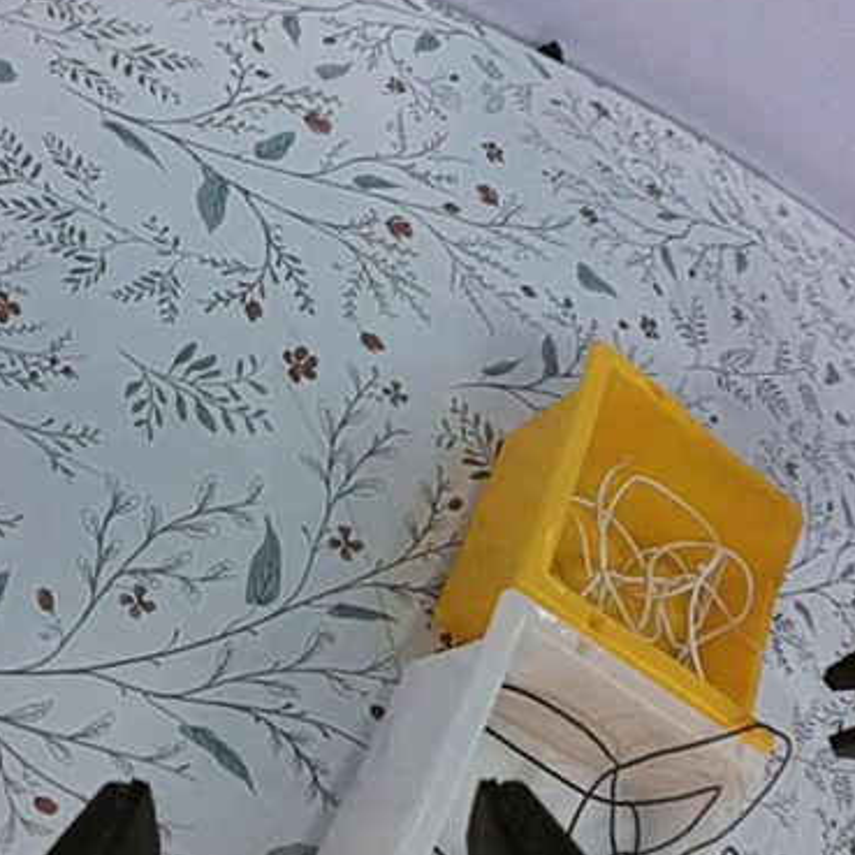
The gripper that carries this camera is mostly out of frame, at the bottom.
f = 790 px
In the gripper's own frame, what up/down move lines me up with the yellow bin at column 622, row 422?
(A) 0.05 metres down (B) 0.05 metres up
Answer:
A
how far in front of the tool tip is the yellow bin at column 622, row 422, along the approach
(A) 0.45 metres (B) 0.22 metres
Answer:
B
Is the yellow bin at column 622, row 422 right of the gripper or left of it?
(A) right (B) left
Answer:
A
